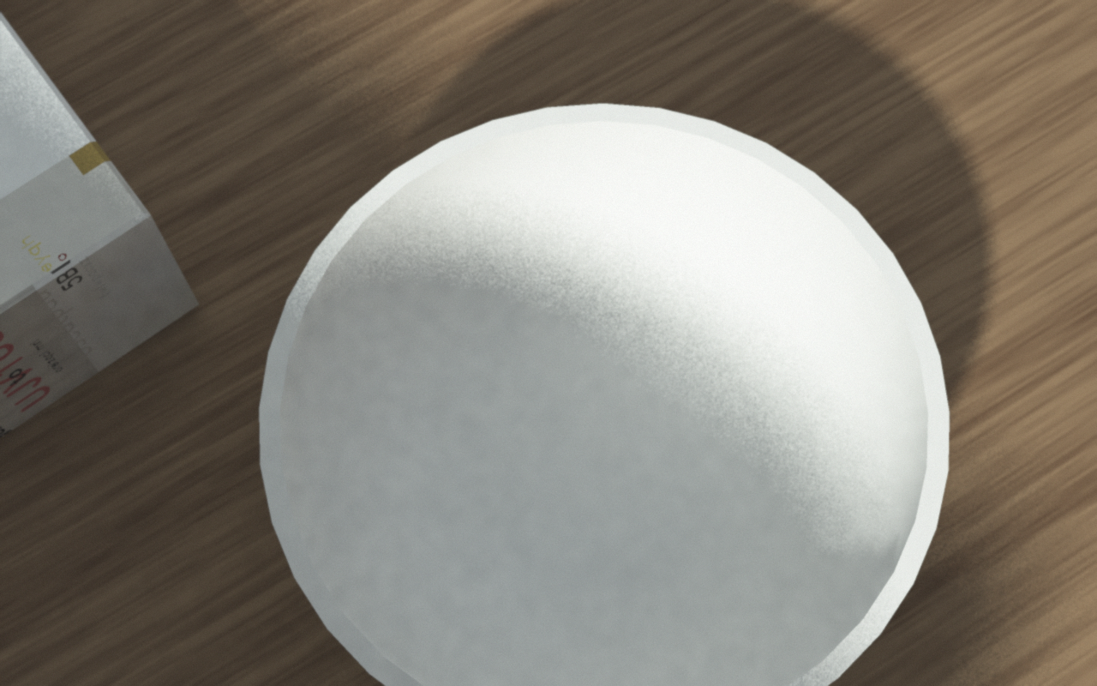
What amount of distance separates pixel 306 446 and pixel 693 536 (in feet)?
0.204

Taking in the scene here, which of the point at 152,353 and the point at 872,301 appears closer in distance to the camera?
the point at 872,301

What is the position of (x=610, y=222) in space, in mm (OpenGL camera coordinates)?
(10, 19, -280)

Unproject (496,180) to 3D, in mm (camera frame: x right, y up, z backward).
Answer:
(-8, 25, -272)

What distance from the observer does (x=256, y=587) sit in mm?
274

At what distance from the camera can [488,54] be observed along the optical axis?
30.7 cm

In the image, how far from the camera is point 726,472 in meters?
0.275

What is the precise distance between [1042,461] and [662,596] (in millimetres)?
66

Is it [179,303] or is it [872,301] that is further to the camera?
[179,303]

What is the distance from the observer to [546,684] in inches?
10.11

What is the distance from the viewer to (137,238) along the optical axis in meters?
0.259

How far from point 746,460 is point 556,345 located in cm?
3.6

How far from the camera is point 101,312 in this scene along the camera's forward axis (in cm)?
27.0

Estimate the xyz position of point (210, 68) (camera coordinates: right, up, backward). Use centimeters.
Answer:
(-6.0, 4.8, -30.6)

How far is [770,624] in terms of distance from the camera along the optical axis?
0.259 m

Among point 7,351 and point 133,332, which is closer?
point 7,351

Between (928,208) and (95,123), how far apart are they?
0.144 metres

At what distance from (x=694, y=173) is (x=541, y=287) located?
0.032 m

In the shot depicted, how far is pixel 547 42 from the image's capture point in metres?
0.307

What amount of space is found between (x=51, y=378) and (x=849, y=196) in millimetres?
135

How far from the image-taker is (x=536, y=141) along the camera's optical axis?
267 millimetres
